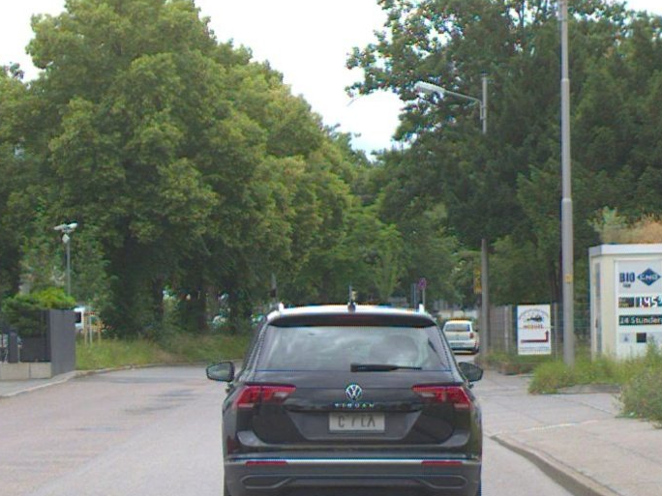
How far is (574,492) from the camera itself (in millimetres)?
28661

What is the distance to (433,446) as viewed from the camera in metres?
21.9

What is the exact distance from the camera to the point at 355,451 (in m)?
21.6

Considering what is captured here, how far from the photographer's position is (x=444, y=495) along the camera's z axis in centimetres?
2194

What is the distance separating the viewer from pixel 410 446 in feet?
72.0

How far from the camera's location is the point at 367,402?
2188 cm

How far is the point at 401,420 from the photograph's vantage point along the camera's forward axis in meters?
21.9
